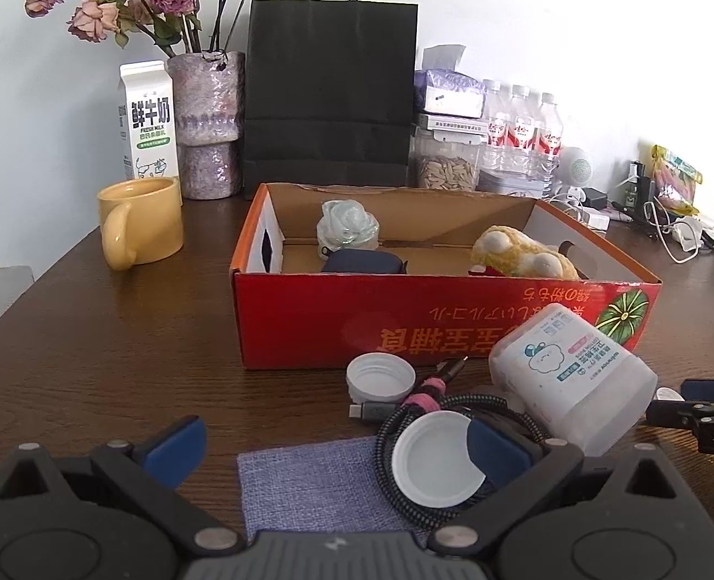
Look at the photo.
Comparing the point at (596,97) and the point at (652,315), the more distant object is the point at (596,97).
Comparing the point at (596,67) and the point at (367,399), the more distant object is the point at (596,67).
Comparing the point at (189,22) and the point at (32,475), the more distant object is the point at (189,22).
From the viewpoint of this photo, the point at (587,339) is 8 in away.
